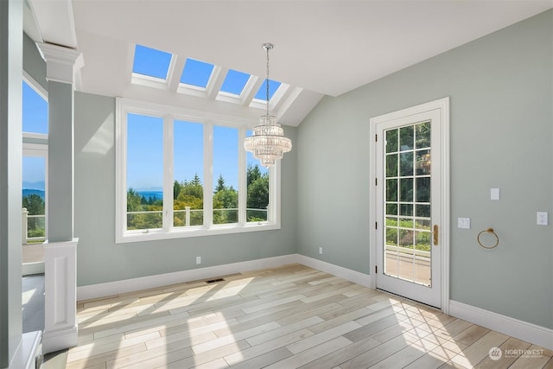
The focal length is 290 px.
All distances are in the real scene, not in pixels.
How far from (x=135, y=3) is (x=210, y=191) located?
2899 mm

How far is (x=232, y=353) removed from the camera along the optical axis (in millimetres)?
2539

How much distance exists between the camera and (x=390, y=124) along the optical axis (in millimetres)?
3939

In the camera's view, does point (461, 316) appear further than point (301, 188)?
No

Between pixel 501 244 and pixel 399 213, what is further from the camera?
pixel 399 213

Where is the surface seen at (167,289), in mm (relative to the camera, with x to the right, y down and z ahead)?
(-1559, 1503, 4113)

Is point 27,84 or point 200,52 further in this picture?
point 27,84

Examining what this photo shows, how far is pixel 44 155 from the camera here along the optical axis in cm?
489

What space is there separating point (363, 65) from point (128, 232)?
3949mm

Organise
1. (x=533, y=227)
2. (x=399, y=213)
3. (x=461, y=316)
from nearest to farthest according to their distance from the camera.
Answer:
1. (x=533, y=227)
2. (x=461, y=316)
3. (x=399, y=213)

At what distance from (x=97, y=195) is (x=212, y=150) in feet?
5.90

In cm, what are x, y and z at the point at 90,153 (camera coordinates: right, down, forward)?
(-249, -42, 386)

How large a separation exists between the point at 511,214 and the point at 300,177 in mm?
3392

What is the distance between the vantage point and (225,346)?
265 cm

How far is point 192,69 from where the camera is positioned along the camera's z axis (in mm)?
4332

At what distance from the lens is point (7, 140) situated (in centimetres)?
75

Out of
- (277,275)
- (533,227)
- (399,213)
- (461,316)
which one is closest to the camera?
(533,227)

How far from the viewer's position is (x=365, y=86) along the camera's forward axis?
168 inches

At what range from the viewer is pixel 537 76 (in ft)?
8.70

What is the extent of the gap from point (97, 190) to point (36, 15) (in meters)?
2.22

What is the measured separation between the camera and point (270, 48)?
318 cm

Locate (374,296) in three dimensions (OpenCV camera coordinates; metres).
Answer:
(1.30, 1.49, 3.84)

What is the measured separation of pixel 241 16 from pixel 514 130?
2.81m
